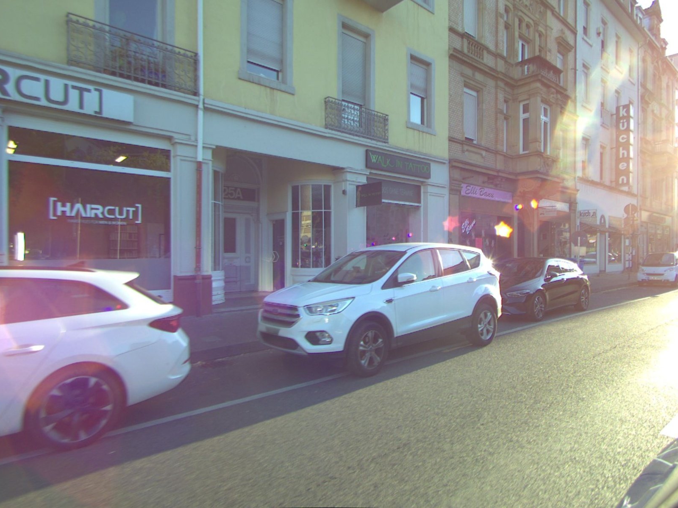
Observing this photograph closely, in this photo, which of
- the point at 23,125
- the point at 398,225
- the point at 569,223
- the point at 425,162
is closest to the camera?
the point at 23,125

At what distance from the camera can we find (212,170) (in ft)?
35.9

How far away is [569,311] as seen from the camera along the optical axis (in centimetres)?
1075

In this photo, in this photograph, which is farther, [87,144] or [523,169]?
[523,169]

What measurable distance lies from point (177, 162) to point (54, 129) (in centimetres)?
215

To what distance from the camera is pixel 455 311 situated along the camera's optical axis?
256 inches

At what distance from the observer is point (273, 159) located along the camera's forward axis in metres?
12.9

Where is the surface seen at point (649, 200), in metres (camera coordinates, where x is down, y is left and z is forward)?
(-3.81, -22.93, 31.64)

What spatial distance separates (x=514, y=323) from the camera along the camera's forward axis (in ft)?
29.3

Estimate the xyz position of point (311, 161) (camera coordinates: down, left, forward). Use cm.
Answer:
(-250, 79, 1181)

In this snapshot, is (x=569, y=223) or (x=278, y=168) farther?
(x=569, y=223)

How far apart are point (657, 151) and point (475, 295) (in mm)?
34090

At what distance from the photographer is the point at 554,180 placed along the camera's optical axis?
1854 cm

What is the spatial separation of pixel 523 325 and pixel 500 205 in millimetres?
9412

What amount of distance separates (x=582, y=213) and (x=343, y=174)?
16.8 metres

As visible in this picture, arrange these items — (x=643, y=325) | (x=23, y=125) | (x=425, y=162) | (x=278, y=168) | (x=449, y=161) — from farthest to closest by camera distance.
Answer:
1. (x=449, y=161)
2. (x=425, y=162)
3. (x=278, y=168)
4. (x=643, y=325)
5. (x=23, y=125)

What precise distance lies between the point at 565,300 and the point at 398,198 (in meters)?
5.46

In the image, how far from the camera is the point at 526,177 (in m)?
17.5

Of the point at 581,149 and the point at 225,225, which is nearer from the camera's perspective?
the point at 225,225

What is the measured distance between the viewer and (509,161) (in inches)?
697

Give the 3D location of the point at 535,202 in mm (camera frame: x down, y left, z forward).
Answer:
(-2256, -8850, 19153)

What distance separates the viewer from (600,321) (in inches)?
357

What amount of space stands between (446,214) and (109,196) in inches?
428
